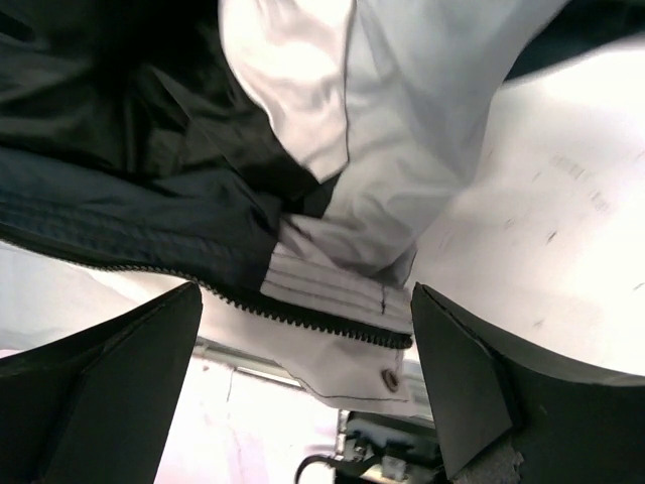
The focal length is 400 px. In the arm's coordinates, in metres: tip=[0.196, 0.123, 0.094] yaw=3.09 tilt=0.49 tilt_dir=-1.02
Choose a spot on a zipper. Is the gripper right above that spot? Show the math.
Zipper: at (302, 314)
Where the gripper would land: (348, 222)
Offset right in the image ≈ -0.008 m
Offset up in the image ≈ -0.023 m
Image right, in the arm's axes = (cos(yaw), sin(yaw)) = (cos(3.09), sin(3.09)) = (-0.999, 0.052)
Image up, in the arm's axes = (-sin(yaw), cos(yaw)) = (-0.052, -0.999)
Move = offset right × image right + offset up × image up = -0.008 × (-0.999, 0.052) + (-0.023) × (-0.052, -0.999) = (0.009, 0.023) m
Target = tip + move = (0.196, 0.123) + (0.009, 0.023) = (0.205, 0.146) m
Distance to move = √(0.009² + 0.023²) = 0.025 m
Lined up (within 0.02 m)? 0.025 ≥ 0.02, so no
